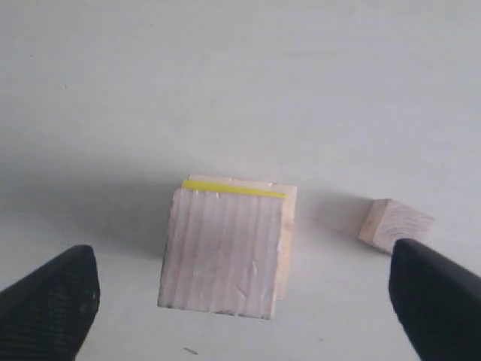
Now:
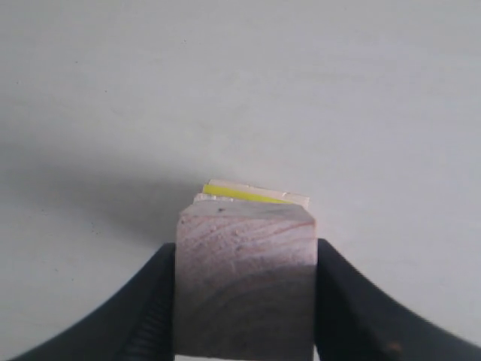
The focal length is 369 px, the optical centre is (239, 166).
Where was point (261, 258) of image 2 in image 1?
moved
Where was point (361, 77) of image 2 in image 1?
[339, 56]
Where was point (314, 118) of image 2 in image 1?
[294, 102]
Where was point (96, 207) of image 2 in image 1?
[65, 217]
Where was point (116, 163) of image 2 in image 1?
[84, 166]
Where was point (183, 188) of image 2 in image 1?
[160, 187]
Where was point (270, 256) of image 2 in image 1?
moved
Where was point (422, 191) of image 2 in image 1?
[411, 170]
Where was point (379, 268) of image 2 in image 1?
[373, 254]
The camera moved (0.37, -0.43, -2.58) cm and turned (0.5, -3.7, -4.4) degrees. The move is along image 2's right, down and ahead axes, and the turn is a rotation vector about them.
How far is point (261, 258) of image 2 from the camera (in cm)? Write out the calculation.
Match in image 1: it moved, so can't triangulate
Estimated depth ≈ 10.1 cm
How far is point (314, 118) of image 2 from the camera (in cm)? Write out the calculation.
Match in image 1: (294, 102)
Lens distortion: small
Corrected for the turn = (294, 102) rotated by (-0.5, 3.7, 4.4) degrees = (323, 110)
Disparity in x = 323 − 314 = 9 px, too small to triangulate
Estimated depth ≈ 38.1 cm
